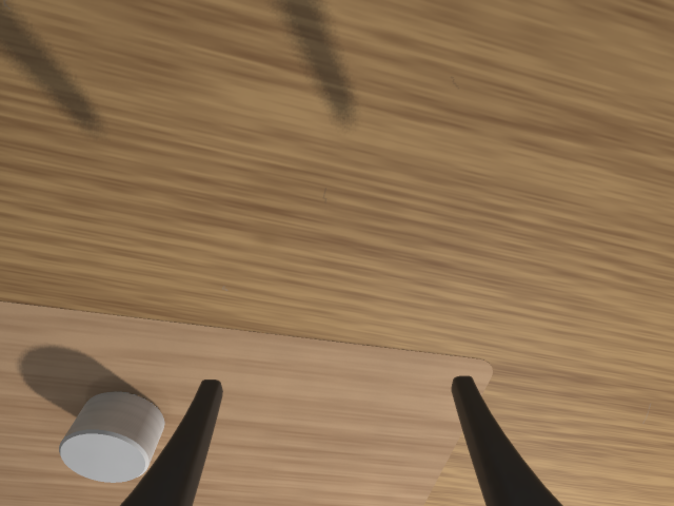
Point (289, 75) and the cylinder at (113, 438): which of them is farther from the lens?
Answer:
The cylinder at (113, 438).
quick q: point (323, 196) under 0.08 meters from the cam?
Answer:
No.
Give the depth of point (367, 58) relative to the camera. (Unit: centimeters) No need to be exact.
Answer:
~12 centimeters.
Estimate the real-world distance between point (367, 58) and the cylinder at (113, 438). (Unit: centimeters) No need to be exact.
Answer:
~18 centimeters.
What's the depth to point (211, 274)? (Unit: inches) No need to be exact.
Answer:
~6 inches.
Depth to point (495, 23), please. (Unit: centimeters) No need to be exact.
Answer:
~11 centimeters.
